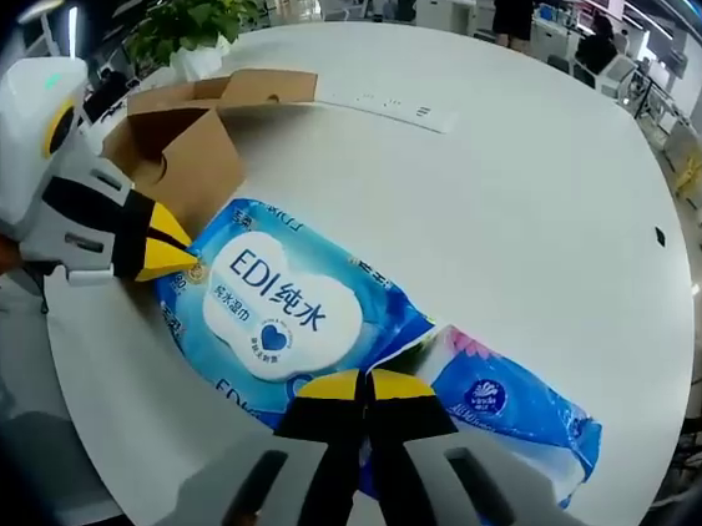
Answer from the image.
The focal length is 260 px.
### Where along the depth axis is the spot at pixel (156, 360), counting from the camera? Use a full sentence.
From where the picture was taken, the spot at pixel (156, 360) is about 0.169 meters away.

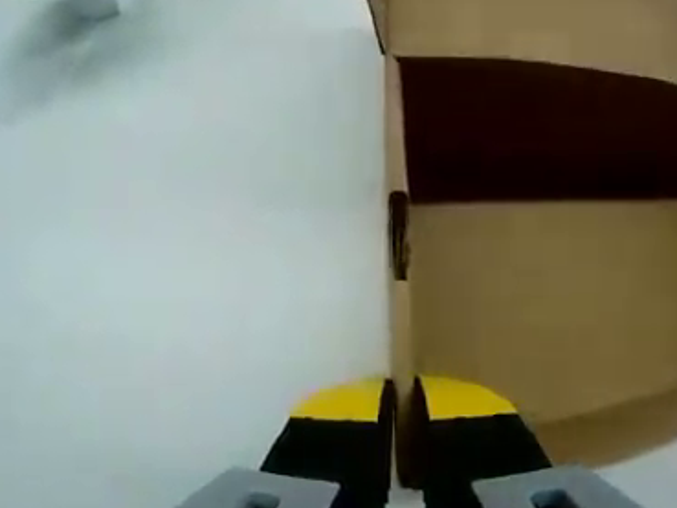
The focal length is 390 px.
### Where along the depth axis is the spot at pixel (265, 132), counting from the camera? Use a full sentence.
From where the picture was taken, the spot at pixel (265, 132) is about 0.241 meters away.

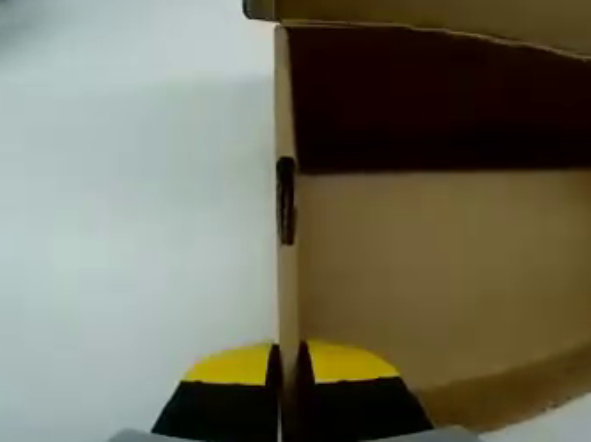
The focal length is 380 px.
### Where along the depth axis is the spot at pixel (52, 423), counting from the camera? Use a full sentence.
From where the picture was taken, the spot at pixel (52, 423) is about 0.157 meters away.

